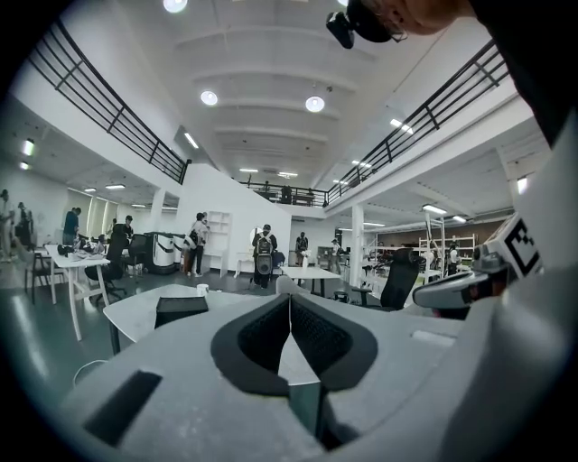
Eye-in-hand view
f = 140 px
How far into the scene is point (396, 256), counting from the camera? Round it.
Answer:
approximately 4 feet
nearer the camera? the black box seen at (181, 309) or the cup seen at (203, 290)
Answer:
the black box
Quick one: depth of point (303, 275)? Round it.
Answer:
approximately 5 feet
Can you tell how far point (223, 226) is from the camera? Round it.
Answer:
approximately 13 feet
